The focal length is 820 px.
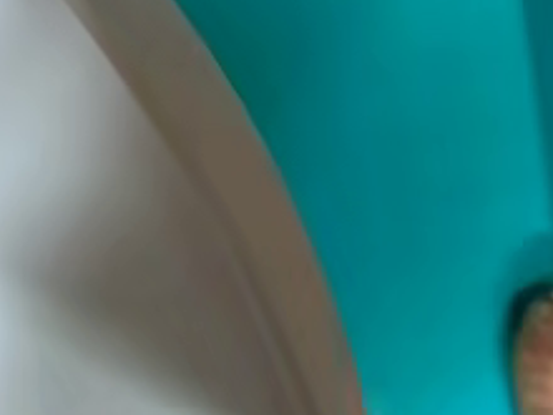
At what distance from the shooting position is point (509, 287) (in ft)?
0.763

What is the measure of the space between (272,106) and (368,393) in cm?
9.0

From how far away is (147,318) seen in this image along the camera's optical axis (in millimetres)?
112

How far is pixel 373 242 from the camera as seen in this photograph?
233 millimetres

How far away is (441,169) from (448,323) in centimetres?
4.6

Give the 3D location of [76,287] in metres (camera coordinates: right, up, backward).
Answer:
(-0.027, -0.011, -0.117)

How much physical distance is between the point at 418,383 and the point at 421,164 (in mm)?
67

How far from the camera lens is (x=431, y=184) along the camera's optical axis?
0.227 meters

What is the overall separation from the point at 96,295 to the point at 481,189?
0.139m

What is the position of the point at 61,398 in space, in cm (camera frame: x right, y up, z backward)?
(-3.2, -2.9, -12.6)

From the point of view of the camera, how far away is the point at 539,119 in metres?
0.220

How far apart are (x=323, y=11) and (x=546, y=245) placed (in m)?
0.091

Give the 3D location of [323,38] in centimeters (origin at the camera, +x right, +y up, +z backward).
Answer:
(1.3, 4.5, -22.0)

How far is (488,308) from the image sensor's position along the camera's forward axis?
23.5 cm

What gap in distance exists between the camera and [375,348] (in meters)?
0.241

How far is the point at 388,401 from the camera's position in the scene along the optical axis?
0.245 m

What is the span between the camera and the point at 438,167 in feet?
0.741
